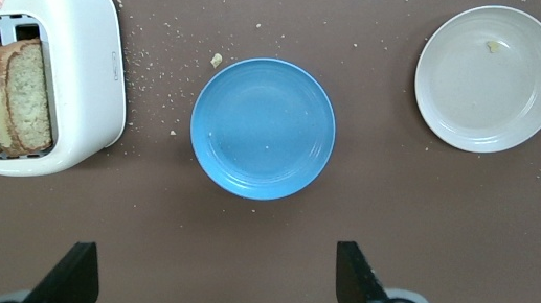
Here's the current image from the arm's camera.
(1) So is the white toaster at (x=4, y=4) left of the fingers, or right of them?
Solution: left
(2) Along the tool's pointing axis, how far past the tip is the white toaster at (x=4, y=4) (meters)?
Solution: ~0.254 m
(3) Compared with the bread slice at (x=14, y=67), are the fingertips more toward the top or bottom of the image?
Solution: bottom
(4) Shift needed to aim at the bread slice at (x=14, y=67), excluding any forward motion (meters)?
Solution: 0.197 m left, 0.072 m up
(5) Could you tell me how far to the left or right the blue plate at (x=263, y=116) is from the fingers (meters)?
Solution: 0.036 m right
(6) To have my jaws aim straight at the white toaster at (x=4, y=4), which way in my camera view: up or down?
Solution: up
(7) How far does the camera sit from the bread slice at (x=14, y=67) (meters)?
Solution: ~0.363 m
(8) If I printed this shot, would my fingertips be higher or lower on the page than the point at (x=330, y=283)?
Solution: higher
